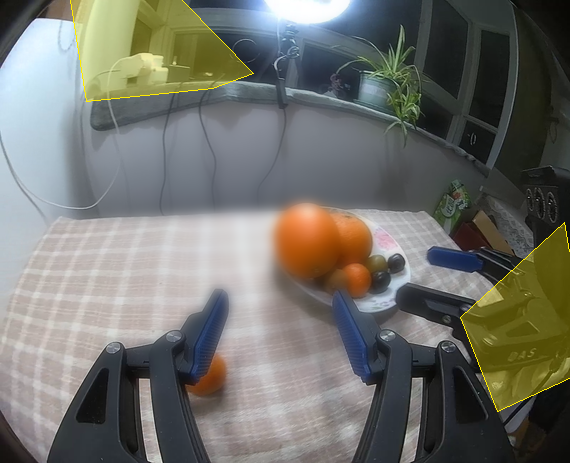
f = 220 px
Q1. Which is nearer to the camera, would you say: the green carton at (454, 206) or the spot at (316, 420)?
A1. The spot at (316, 420), it seems.

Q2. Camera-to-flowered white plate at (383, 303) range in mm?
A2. About 202 mm from the camera.

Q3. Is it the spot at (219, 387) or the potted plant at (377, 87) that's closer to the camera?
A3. The spot at (219, 387) is nearer.

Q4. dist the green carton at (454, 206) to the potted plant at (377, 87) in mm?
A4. 549 mm or so.

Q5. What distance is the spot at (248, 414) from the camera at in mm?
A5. About 127 mm from the camera.

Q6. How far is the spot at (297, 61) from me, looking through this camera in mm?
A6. That's 408 mm.

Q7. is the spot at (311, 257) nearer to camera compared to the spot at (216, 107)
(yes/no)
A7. Yes.

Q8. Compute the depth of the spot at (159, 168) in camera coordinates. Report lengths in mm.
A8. It's roughly 417 mm from the lens.

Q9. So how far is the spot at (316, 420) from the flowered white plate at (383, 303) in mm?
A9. approx 132 mm

